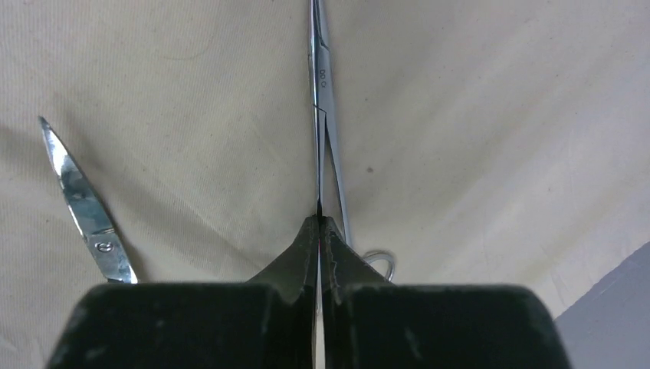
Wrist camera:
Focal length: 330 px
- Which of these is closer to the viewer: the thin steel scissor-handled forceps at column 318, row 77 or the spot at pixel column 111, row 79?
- That's the spot at pixel column 111, row 79.
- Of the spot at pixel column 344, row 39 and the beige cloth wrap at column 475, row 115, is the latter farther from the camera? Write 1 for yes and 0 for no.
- 1
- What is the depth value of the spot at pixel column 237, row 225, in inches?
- Depth: 5.5 inches.
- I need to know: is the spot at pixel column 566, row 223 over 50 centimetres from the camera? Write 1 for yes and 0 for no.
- 0
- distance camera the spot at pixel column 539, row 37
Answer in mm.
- Roughly 148 millimetres.
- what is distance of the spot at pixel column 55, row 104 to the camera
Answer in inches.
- Its depth is about 3.8 inches.
